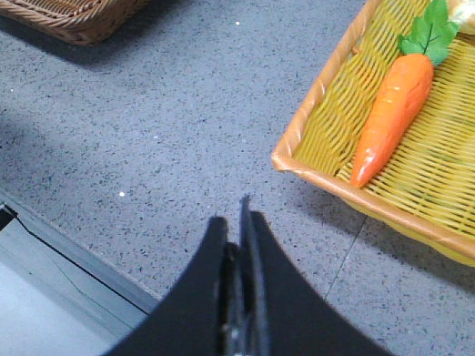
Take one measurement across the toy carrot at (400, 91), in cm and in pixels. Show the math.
True span ≈ 3.7 cm
Endpoints: (382, 83), (423, 103)
Apparent span = √((423 - 382)² + (103 - 83)²) = 46 px
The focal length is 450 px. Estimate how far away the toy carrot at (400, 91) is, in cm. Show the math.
Distance from the camera = focal length · true span / apparent span = 450 · 3.7 / 46 = 36.2 cm
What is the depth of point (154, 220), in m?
0.351
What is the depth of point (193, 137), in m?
0.403
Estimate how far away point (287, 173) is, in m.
0.372
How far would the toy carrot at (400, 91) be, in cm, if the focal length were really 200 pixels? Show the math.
Distance from the camera = focal length · true span / apparent span = 200 · 3.7 / 46 = 16.1 cm
